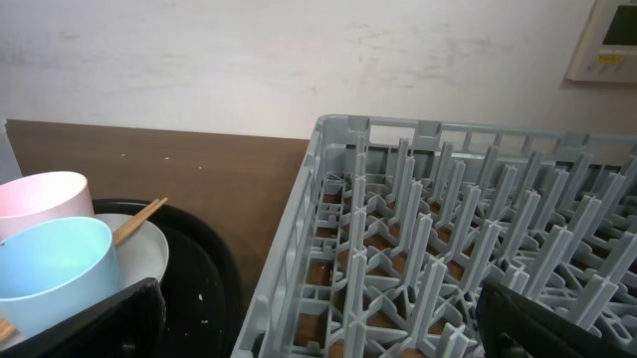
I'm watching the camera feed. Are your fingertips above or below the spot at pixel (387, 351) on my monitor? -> above
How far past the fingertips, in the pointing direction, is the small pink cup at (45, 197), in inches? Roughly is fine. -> 8 inches
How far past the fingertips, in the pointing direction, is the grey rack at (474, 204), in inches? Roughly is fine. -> 8 inches
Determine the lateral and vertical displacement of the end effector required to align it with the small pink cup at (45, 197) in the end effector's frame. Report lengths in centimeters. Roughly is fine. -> left 26 centimeters, then down 7 centimeters
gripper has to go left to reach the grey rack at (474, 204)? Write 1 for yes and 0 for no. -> 0
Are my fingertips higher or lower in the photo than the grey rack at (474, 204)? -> lower
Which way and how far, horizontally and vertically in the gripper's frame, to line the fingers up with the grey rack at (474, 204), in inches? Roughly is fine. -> right 6 inches, then down 3 inches
